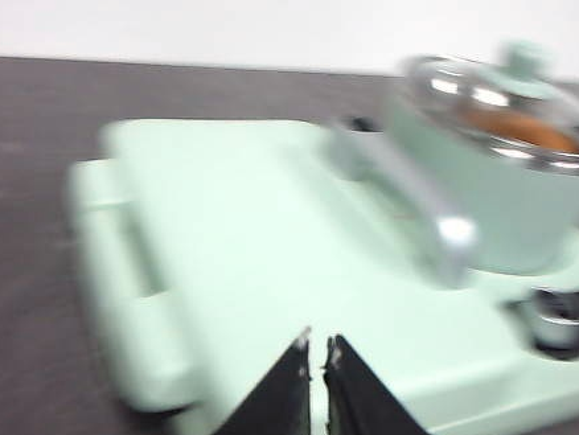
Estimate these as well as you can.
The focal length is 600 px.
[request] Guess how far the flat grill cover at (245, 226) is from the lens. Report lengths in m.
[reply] approx. 0.336 metres
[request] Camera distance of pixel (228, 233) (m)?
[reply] approx. 0.329 metres
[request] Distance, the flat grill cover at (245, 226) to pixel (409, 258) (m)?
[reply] approx. 0.094 metres
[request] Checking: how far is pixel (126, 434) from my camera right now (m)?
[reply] approx. 0.313 metres
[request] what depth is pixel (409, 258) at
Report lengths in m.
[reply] approx. 0.336 metres
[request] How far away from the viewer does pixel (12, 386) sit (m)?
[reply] approx. 0.324 metres
